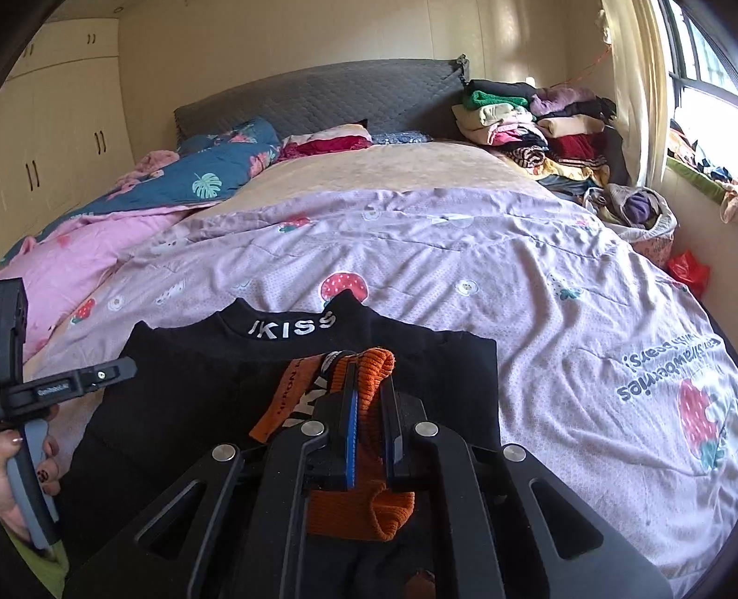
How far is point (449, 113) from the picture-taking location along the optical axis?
1.529 m

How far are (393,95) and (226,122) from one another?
3.845 ft

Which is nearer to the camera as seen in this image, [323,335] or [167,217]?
[323,335]

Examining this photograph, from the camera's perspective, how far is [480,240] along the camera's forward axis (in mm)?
418

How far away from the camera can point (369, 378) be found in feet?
0.352

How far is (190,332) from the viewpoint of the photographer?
28.8cm

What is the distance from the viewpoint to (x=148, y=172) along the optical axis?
787 millimetres

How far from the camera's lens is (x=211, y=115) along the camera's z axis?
1521 millimetres

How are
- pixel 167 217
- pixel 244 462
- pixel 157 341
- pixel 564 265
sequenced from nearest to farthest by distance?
pixel 244 462 < pixel 157 341 < pixel 564 265 < pixel 167 217

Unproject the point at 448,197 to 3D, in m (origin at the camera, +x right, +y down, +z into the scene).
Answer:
(0.161, -0.206, 0.537)

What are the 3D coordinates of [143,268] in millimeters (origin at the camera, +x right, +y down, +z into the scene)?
(-465, -66, 454)

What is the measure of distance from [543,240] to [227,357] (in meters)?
0.493

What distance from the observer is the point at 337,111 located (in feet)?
5.138

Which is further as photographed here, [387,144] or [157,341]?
[387,144]

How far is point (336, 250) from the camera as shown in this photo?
0.426 metres

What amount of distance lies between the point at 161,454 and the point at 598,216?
157.6 cm

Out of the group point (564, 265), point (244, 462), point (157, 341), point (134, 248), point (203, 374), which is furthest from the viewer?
point (134, 248)

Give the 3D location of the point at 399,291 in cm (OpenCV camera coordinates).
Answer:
(3.6, -1.0, 33.3)

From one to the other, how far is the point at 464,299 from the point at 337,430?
265 millimetres

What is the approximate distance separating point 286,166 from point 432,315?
4.065 feet

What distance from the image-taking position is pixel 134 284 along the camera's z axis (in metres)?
0.411

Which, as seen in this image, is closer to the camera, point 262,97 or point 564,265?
point 564,265

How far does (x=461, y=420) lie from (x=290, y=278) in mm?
282
